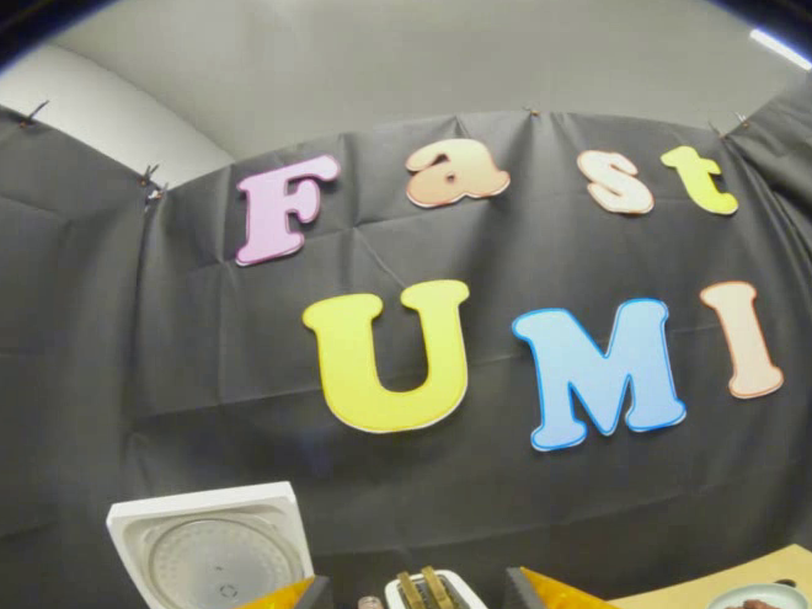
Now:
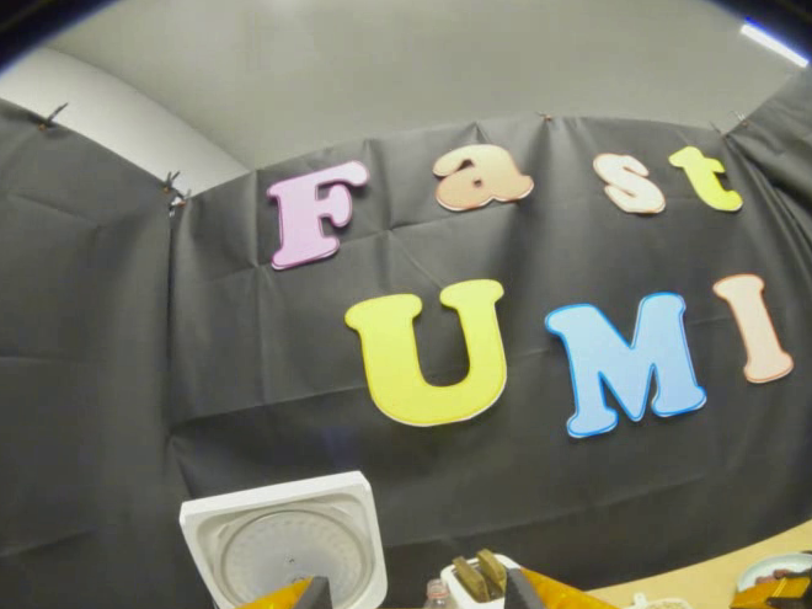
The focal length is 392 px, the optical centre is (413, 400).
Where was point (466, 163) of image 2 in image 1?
[441, 157]
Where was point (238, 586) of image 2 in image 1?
[168, 589]
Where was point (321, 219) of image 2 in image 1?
[288, 215]
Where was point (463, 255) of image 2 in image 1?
[430, 254]
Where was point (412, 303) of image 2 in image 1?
[372, 303]
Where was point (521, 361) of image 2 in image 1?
[485, 367]
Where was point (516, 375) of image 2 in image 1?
[479, 382]
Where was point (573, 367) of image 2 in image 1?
[541, 375]
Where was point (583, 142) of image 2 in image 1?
[570, 138]
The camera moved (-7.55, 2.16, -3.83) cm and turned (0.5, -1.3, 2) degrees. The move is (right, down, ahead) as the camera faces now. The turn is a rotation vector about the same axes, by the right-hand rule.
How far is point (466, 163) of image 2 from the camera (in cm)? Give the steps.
Same point in image 1: (441, 157)
Lens distortion: too large to triangulate
Estimated depth ≈ 89.7 cm
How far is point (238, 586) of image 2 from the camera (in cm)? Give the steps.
Same point in image 1: (168, 589)
Lens distortion: too large to triangulate
Estimated depth ≈ 44.8 cm
